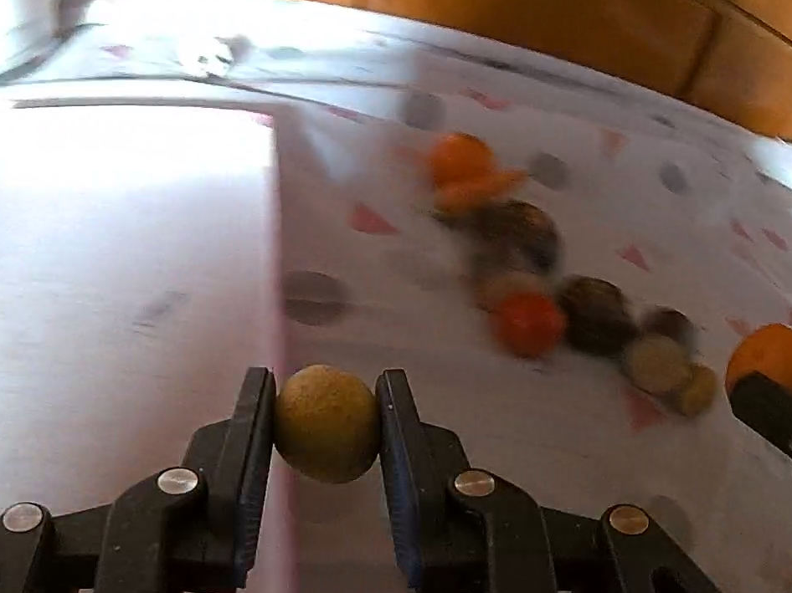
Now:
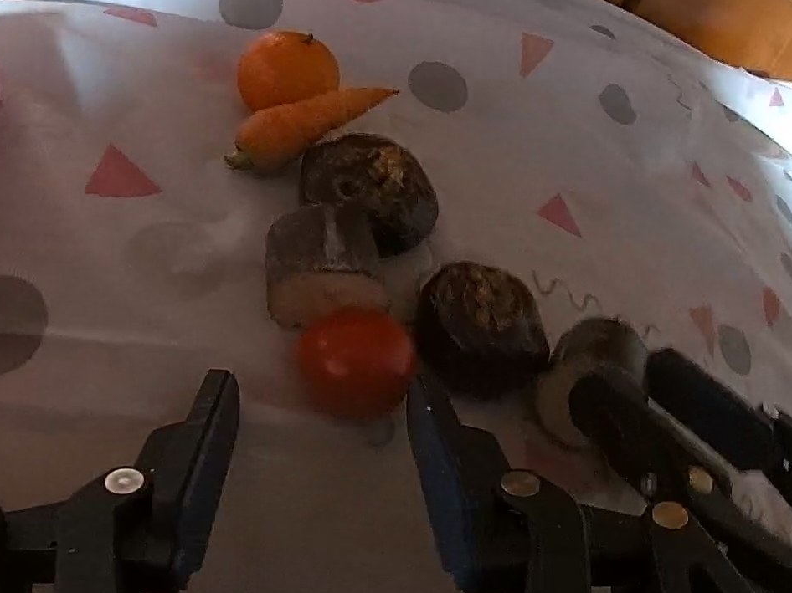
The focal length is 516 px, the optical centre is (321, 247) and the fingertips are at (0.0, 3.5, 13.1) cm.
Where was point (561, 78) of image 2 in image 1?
[632, 162]
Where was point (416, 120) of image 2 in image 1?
[538, 194]
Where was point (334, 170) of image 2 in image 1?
[503, 220]
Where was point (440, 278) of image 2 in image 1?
[571, 284]
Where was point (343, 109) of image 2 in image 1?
[502, 185]
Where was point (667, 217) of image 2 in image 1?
[714, 260]
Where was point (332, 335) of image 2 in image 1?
[519, 305]
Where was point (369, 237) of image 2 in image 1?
[532, 256]
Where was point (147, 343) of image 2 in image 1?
[411, 313]
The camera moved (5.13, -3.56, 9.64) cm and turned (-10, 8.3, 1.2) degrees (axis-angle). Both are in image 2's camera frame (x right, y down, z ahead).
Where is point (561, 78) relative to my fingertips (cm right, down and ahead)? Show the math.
Same point in image 1: (632, 162)
Lens distortion: too large to triangulate
Depth by eye ≈ 26.8 cm
Right of the camera ≈ 14.1 cm
Down from the camera ≈ -10.0 cm
From the fingertips = (right, down, depth) − fingertips = (14.1, -10.0, 26.8) − (0.0, 3.5, 13.1) = (14.1, -13.5, 13.7) cm
Between the fingers? no
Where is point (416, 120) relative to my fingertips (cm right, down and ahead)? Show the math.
Same point in image 1: (538, 194)
Lens distortion: too large to triangulate
Depth by eye ≈ 22.0 cm
Right of the camera ≈ 4.2 cm
Down from the camera ≈ -5.6 cm
From the fingertips = (right, down, depth) − fingertips = (4.2, -5.6, 22.0) − (0.0, 3.5, 13.1) = (4.2, -9.1, 8.9) cm
Between the fingers? no
